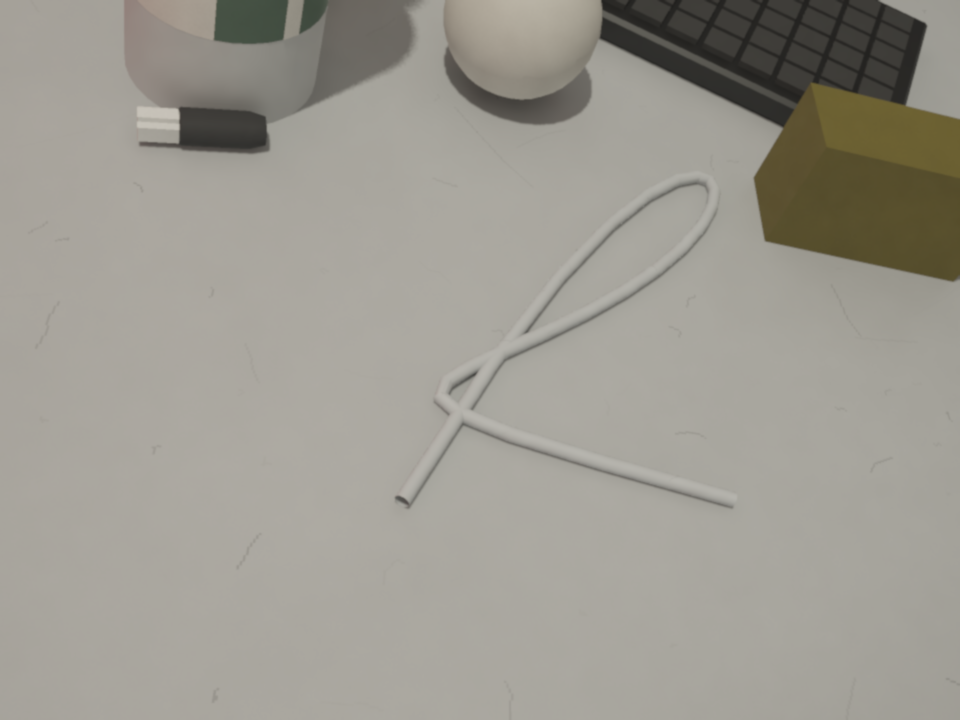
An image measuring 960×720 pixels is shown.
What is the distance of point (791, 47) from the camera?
0.529m

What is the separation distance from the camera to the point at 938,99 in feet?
1.859

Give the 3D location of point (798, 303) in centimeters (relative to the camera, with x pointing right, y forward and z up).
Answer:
(13.0, 44.4, 2.3)

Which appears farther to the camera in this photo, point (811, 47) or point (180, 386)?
point (811, 47)

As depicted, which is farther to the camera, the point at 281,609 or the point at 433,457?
the point at 433,457

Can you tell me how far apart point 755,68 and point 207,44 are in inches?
10.13

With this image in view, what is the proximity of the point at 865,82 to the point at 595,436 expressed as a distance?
0.867ft

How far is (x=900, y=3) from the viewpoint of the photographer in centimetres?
61.9

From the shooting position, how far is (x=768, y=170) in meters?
0.472

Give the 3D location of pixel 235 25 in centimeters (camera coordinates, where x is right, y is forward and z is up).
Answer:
(-8.7, 38.6, 11.9)

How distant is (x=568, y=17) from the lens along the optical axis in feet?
1.415

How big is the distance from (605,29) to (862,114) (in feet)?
0.442

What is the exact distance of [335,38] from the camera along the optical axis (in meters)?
0.473

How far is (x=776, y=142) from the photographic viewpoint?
0.469 meters

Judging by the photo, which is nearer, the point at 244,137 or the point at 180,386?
the point at 180,386

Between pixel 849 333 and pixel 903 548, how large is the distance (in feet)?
0.320

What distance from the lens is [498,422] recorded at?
363 mm
